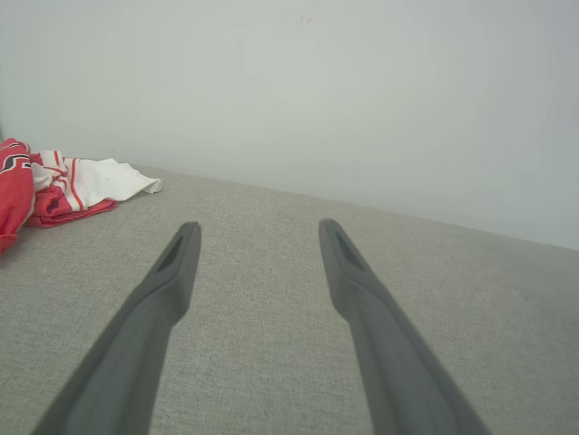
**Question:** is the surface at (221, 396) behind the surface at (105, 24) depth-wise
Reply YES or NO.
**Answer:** NO

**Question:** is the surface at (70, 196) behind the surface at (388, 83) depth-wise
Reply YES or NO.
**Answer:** NO

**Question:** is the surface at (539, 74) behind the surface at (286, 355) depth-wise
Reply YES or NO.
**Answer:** YES

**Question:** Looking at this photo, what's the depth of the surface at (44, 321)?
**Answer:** approx. 8.6 inches

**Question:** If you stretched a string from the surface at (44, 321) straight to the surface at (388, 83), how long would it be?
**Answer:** approx. 24.4 inches

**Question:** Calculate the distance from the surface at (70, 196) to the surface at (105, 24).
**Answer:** approx. 16.0 inches

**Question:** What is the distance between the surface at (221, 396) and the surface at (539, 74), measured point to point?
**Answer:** approx. 29.2 inches

